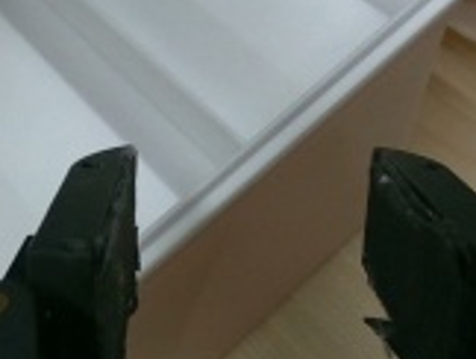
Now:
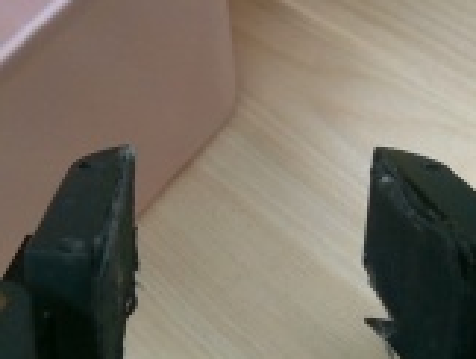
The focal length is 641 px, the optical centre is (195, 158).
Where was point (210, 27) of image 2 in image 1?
[400, 129]
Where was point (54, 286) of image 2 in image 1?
on the gripper
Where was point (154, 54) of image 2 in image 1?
[347, 161]
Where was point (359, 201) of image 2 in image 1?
out of view
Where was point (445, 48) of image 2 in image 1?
out of view
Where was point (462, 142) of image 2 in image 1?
out of view
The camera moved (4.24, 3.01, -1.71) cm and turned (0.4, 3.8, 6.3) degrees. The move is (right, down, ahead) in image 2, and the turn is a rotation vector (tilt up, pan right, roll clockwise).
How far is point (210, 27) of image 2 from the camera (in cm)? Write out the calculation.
Match in image 1: (400, 129)
Lens distortion: small
Corrected for the turn = (400, 129) rotated by (-0.4, -3.8, -6.3) degrees = (350, 114)
Disparity in x = 350 - 210 = 140 px
Pixels from centre = 350 - 195 = 155 px
Depth = (focal length × move right - pixels from centre × move ahead) / disparity = (641 × 4.24 - 155 × (-1.71)) / 140 = (2717.84 - (-265.05)) / 140 = 2982.89 / 140 = 21.3 cm
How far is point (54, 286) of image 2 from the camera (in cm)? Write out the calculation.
Match in image 1: it moves with the camera, so can't triangulate
Estimated depth ≈ 7.2 cm
